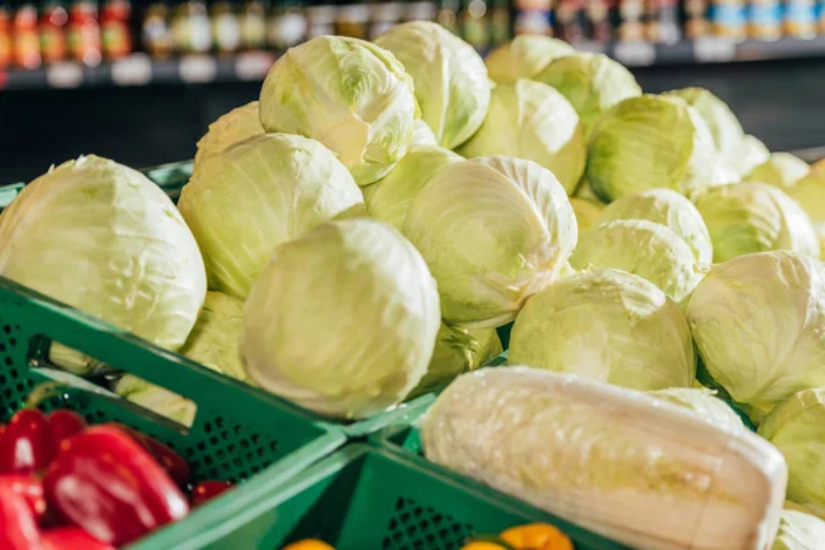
Input: How far apart are the spot at x=315, y=407 and the red bell pepper seen at x=112, y=487 in real space, point to point? Give it in metres.
Output: About 0.24 meters
Input: Checking: how far is the fresh vegetable seen at x=330, y=315 from my camera right now? Give it in metres.
Output: About 1.27 meters
Input: What's the camera's distance to the red bell pepper seen at x=112, y=487? Give it in metres.
Output: About 1.09 meters
